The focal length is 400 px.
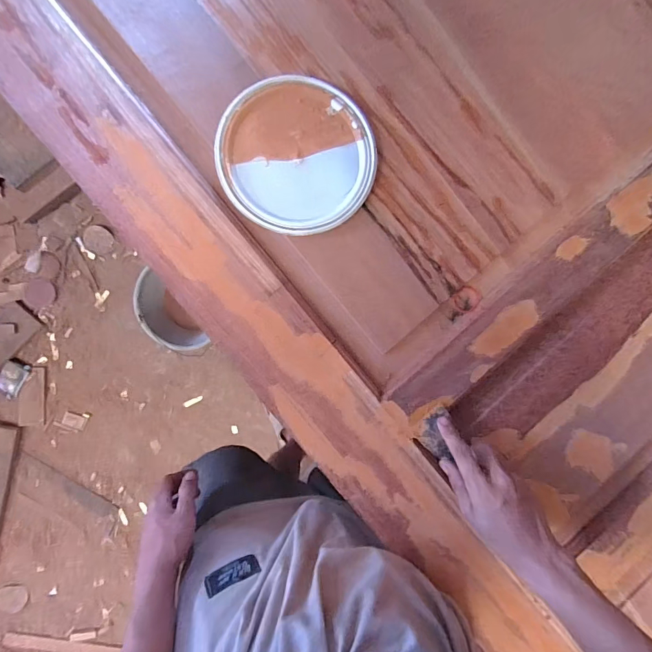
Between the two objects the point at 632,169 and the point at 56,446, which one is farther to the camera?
the point at 56,446

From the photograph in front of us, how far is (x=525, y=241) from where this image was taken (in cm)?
48.9

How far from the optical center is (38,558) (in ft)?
4.12

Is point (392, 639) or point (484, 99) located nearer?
point (392, 639)

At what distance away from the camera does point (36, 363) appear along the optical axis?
1.22 meters

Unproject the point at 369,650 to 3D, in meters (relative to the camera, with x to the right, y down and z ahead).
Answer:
(0.035, 0.261, 0.320)

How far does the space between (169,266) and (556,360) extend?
1.550 feet

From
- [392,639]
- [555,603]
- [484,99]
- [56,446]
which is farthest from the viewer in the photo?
[56,446]

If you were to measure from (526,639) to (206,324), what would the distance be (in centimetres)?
53.0

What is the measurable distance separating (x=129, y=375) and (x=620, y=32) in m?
1.37

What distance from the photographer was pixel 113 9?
43.9 centimetres

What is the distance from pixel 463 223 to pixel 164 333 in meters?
0.93

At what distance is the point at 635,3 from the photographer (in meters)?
0.52

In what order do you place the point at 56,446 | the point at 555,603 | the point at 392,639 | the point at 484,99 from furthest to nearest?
the point at 56,446 → the point at 484,99 → the point at 555,603 → the point at 392,639

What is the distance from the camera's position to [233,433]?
4.287ft

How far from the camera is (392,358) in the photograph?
469mm

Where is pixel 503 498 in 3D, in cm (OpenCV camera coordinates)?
(18.0, 17.5, 40.2)

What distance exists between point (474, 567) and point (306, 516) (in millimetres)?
207

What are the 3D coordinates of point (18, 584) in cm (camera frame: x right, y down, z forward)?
(-96.0, 81.0, 124.1)

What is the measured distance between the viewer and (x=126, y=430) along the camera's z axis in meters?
1.27

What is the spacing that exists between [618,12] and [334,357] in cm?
58.0

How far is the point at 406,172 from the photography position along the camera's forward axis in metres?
0.47

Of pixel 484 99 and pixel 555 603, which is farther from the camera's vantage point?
pixel 484 99
